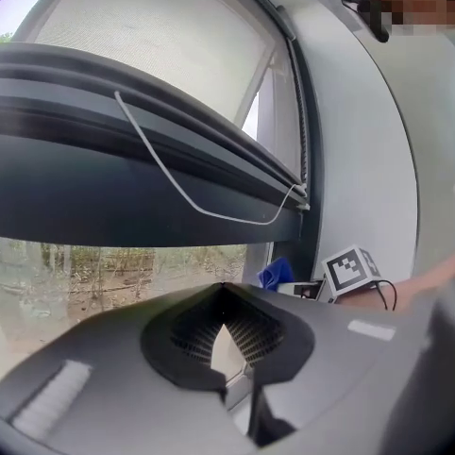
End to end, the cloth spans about 8.0 centimeters.
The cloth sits 29.4 centimeters from the camera.
